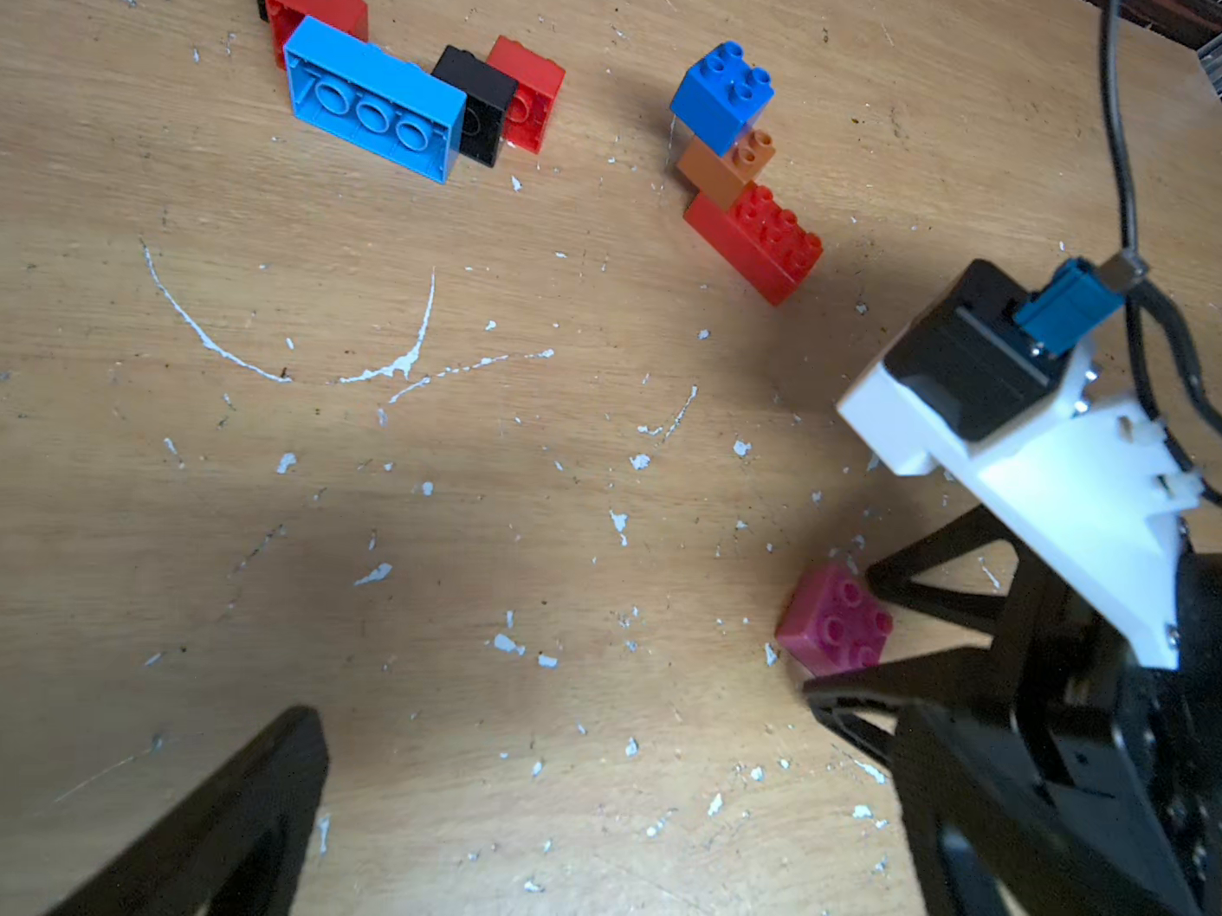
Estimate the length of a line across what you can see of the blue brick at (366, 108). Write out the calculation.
Physical size ≈ 3.8 cm
Endpoints: (351, 142), (391, 56)
Apparent size = √((391 − 351)² + (142 − 56)²) = 95 px
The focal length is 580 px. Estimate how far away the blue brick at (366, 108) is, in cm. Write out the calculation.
Distance from the camera = focal length × physical size / apparent size = 580 × 3.8 / 95 = 23.2 cm
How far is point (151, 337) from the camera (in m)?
0.194
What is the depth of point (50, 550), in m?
0.167
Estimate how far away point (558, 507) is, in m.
0.221
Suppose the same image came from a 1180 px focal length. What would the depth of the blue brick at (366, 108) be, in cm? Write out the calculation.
Distance from the camera = focal length × physical size / apparent size = 1180 × 3.8 / 95 = 47.2 cm
